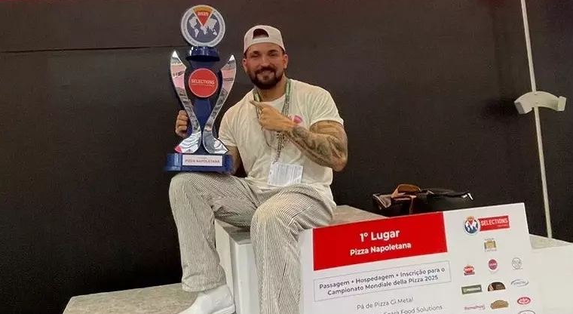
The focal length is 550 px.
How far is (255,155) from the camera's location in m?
2.02

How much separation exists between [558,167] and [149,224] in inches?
85.8

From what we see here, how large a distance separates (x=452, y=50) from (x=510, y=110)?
0.45 metres

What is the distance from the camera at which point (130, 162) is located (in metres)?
2.54

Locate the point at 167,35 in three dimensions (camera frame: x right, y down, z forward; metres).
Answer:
(-0.56, -0.57, 2.60)

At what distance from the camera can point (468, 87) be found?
9.56 feet

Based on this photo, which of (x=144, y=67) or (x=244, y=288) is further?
(x=144, y=67)

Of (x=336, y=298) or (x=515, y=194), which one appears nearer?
(x=336, y=298)

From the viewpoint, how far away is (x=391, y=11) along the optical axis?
112 inches

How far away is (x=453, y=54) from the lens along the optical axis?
9.52 ft

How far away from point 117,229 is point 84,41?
866 millimetres

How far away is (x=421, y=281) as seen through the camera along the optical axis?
1.71m

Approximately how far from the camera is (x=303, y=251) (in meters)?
1.62

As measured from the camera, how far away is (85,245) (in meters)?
2.48

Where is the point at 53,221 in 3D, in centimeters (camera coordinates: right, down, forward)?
(-104, 29, 246)

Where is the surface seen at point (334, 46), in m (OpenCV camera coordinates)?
(0.24, -0.55, 2.75)

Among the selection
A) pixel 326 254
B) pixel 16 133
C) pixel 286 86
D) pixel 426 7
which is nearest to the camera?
pixel 326 254

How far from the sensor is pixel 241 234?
1864 mm

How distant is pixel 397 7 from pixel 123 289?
193cm

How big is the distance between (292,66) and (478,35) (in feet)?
3.40

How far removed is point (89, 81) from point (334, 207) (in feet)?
4.40

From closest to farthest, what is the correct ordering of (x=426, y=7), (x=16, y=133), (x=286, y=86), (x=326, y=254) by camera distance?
1. (x=326, y=254)
2. (x=286, y=86)
3. (x=16, y=133)
4. (x=426, y=7)

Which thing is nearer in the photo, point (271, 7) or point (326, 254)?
point (326, 254)
